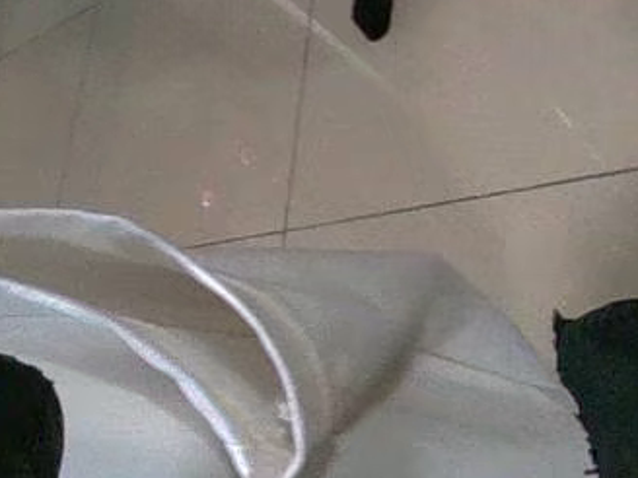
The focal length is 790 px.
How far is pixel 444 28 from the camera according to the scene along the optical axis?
94.2cm

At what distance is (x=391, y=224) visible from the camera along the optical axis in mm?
896

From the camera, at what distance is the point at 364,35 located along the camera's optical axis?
1.004 meters

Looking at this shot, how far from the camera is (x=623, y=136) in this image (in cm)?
79.6

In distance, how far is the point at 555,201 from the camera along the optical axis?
81.0 centimetres

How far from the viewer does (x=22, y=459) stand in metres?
0.079

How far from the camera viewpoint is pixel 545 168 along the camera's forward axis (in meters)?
0.826

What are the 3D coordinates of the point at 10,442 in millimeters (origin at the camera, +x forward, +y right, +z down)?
(79, -33, 21)

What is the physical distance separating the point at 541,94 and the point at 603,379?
808 mm

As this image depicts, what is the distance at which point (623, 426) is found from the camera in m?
0.086

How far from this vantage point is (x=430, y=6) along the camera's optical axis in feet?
3.158

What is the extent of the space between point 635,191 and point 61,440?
0.757m

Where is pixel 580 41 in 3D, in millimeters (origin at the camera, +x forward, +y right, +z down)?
(855, 270, -203)

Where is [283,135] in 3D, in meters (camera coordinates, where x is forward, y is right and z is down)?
(1.043, -0.048, -0.135)
